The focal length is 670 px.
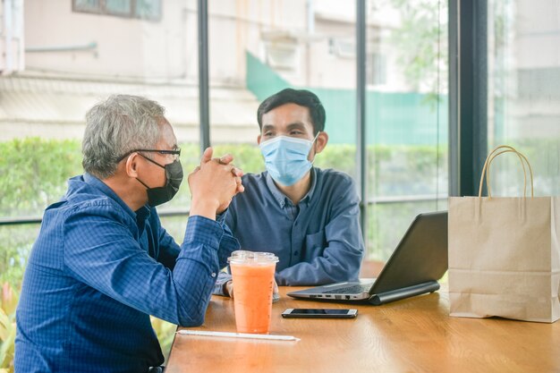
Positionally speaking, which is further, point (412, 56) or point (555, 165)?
point (412, 56)

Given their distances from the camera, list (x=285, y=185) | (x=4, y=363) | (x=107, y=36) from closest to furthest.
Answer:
(x=285, y=185) → (x=4, y=363) → (x=107, y=36)

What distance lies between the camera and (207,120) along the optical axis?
3.46m

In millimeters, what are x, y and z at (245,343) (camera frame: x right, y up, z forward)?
(-68, -312, 1332)

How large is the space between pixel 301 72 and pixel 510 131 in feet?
5.20

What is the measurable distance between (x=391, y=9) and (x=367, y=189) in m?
1.10

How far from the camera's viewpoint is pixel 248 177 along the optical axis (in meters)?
2.37

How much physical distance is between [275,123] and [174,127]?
1200 millimetres

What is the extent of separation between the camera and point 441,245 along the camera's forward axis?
185 cm

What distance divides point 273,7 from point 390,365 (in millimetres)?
3043

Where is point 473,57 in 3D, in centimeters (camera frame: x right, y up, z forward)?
(85, 56, 294)

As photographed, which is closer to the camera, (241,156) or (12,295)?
(12,295)

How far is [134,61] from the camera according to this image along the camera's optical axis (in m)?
3.43

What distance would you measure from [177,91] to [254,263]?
227 cm

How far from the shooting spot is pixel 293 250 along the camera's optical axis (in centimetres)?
225

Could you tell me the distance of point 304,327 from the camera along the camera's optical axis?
4.79ft

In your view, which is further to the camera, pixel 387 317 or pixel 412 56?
pixel 412 56

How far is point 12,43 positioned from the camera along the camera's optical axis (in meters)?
3.14

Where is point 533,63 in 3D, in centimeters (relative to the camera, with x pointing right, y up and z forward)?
(97, 47, 255)

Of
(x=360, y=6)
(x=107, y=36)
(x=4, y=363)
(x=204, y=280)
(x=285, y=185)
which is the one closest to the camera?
(x=204, y=280)

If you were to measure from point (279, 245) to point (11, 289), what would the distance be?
154 cm

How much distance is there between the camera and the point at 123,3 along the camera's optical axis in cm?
339

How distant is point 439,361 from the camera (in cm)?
121
